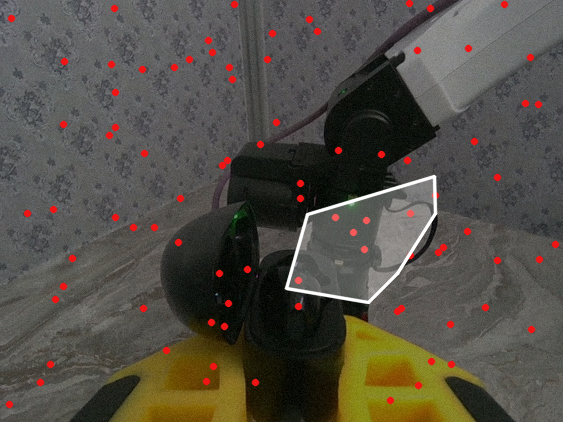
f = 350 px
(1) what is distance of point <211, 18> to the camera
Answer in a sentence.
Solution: The distance between the lens and point <211, 18> is 72.5 cm.
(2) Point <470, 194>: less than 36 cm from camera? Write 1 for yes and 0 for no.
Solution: 0
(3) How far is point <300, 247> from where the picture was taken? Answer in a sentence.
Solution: The camera sees point <300, 247> at a depth of 56.7 cm.
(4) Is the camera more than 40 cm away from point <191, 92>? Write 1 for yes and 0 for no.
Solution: 1
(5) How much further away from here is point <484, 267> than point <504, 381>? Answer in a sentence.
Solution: The distance from the camera to point <484, 267> exceeds that to point <504, 381> by 16.0 cm.
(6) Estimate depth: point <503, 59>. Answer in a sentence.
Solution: Point <503, 59> is at a depth of 20.0 cm.
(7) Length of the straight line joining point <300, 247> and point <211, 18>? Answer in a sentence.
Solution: The Euclidean distance from point <300, 247> to point <211, 18> measures 52.4 cm.
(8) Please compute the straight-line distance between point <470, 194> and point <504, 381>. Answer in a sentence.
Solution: The 3D distance between point <470, 194> and point <504, 381> comes to 43.0 cm.
